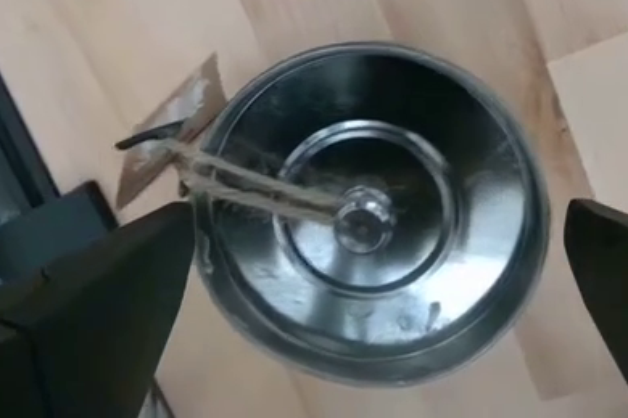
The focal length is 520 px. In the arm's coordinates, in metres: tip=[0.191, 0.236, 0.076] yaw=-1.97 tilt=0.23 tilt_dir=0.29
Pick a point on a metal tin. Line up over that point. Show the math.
Metal tin: pixel (375, 296)
Going straight down, the gripper lands at: (397, 144)
Gap right in the image ≈ -0.002 m
Gap up in the image ≈ -0.019 m
Image right, in the arm's axes = (cos(yaw), sin(yaw)) = (cos(-1.97), sin(-1.97)) = (-0.389, -0.921)
Image up, in the arm's axes = (-sin(yaw), cos(yaw)) = (0.921, -0.389)
Move = gap right × image right + gap up × image up = -0.002 × (-0.389, -0.921) + (-0.019) × (0.921, -0.389) = (-0.017, 0.009) m
Goal = tip + move = (0.191, 0.236) + (-0.017, 0.009) = (0.174, 0.245) m
Distance to move = √((-0.017)² + 0.009²) = 0.019 m
Lined up to begin with (within 0.02 m)? 0.019 < 0.02, so yes
